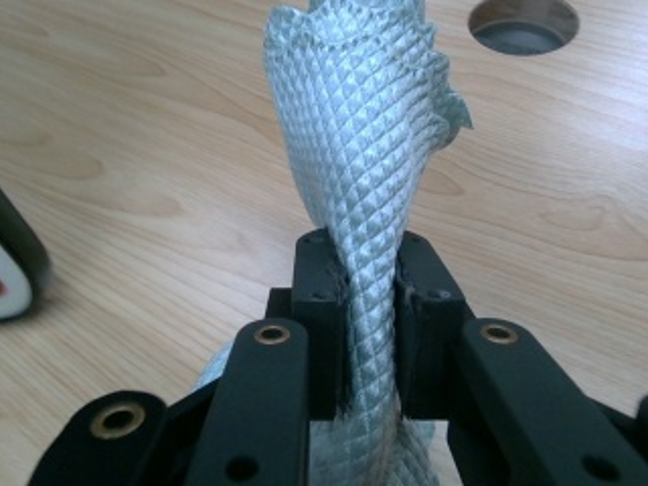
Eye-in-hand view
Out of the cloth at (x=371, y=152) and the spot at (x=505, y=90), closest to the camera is the cloth at (x=371, y=152).
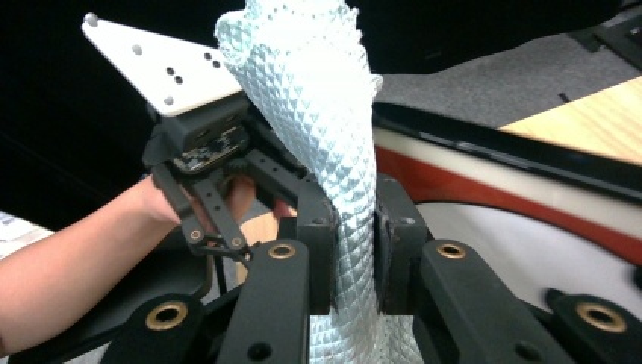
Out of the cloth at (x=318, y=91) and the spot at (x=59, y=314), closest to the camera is the cloth at (x=318, y=91).
